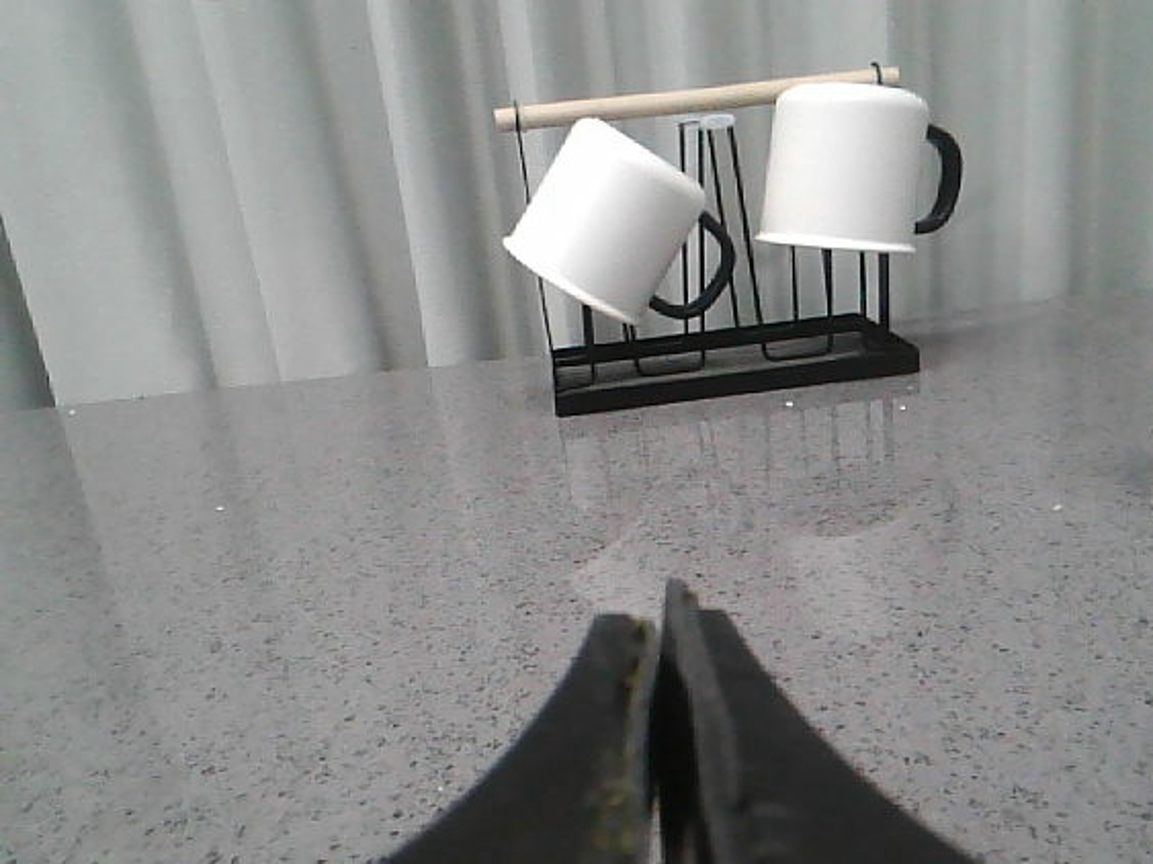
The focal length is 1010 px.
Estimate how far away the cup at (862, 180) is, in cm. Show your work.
Actual size ~ 8.5 cm
Edges: (854, 248), (874, 86)
Apparent size = sqrt((874 - 854)**2 + (248 - 86)**2) = 163 px
Depth = focal length * actual size / apparent size = 1010 * 8.5 / 163 = 52.7 cm
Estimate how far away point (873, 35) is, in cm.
72.8
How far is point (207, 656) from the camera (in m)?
0.368
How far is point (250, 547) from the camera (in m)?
0.465
